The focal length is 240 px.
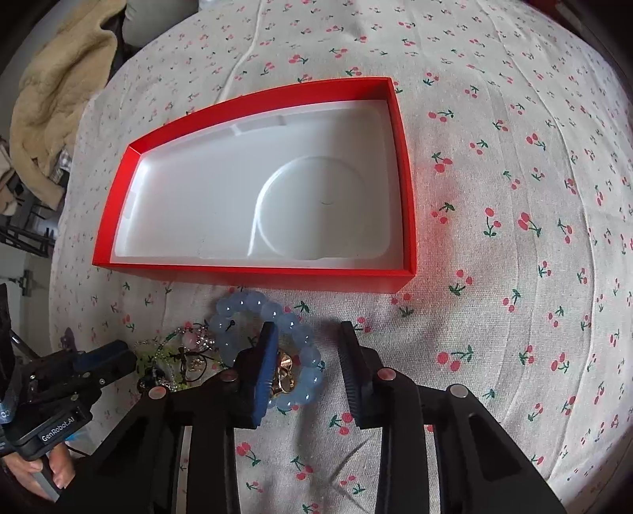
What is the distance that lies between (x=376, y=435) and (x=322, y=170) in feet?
0.450

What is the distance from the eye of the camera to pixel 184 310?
0.495ft

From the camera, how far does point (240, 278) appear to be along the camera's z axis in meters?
0.102

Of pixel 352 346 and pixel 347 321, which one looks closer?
pixel 352 346

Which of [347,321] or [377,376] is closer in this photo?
[377,376]

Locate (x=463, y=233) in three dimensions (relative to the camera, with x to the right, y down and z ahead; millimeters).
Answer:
(82, -18, 110)

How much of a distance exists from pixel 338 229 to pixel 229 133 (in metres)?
0.090

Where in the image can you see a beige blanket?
[55,99]

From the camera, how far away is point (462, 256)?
10.8 centimetres

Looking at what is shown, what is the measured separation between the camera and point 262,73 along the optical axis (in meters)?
0.168

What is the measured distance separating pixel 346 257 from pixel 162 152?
14.7cm

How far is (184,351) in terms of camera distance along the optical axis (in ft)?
0.469

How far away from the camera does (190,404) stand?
2.54 inches

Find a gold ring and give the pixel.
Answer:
(285,374)

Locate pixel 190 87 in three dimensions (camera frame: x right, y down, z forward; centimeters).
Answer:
(-14.0, -21.0, 20.1)

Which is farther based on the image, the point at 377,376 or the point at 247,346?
the point at 247,346

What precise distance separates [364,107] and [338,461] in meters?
0.186

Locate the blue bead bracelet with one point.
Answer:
[304,351]

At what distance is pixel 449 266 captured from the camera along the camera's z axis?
110 mm

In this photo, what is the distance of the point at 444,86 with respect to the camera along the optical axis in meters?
0.124
